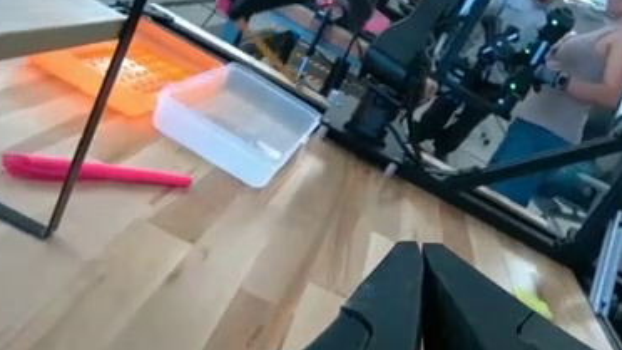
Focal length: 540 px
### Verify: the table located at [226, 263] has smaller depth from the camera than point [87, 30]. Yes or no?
No.

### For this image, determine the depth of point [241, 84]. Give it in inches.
28.5 in.

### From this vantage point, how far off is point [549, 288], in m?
0.658 m.

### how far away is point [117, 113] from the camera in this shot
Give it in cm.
53.6 cm.

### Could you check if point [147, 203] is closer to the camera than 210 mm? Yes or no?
No.

